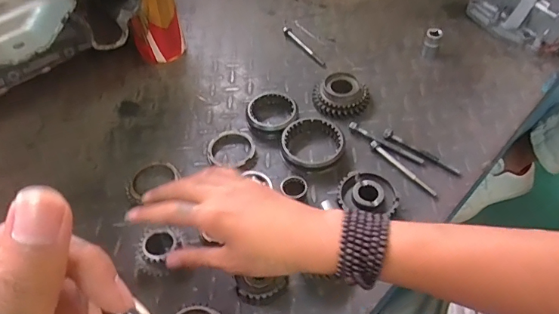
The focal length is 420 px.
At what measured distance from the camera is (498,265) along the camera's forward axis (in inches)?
13.26

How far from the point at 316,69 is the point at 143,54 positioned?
0.900 ft

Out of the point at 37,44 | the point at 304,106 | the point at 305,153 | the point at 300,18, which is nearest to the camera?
the point at 37,44

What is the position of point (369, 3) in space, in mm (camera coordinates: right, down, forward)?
(164, -280, 773)

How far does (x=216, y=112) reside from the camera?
610 mm

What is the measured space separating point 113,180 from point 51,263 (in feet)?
1.34

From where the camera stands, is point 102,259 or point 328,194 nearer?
point 102,259

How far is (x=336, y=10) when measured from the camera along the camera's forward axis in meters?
0.76

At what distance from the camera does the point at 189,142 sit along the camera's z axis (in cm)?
57.2

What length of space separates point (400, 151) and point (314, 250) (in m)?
0.24

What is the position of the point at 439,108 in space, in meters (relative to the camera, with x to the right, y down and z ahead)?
(0.225, -0.068, 0.597)

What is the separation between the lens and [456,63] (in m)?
0.65

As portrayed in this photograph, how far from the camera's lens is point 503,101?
0.60m

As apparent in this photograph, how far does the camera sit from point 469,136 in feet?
1.85

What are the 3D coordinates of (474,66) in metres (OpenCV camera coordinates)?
(0.294, -0.136, 0.642)

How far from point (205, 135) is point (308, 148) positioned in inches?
5.63

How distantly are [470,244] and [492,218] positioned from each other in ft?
3.19

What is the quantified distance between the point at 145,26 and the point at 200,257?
391 mm

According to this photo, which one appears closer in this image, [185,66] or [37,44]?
[37,44]

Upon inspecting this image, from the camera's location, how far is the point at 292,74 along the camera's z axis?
2.155ft

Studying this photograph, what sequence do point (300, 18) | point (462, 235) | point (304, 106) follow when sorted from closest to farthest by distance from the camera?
point (462, 235), point (304, 106), point (300, 18)

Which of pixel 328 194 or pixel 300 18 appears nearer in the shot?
pixel 328 194

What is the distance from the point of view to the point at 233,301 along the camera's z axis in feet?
1.42
